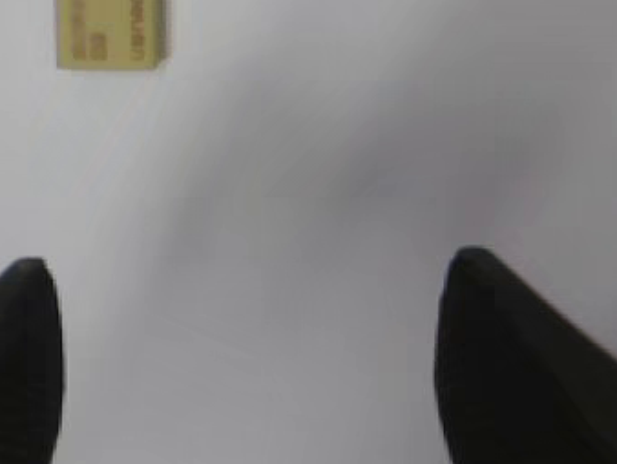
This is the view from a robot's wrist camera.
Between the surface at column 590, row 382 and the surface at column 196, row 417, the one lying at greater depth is the surface at column 196, row 417.
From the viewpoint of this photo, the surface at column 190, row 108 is 198 millimetres away.
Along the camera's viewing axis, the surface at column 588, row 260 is 215 millimetres out.
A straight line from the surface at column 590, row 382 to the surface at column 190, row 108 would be 128 millimetres long.
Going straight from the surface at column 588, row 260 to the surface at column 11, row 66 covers 139 millimetres.
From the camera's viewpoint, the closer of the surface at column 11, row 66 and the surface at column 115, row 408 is the surface at column 11, row 66.
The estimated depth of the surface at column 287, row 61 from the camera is 195 millimetres.
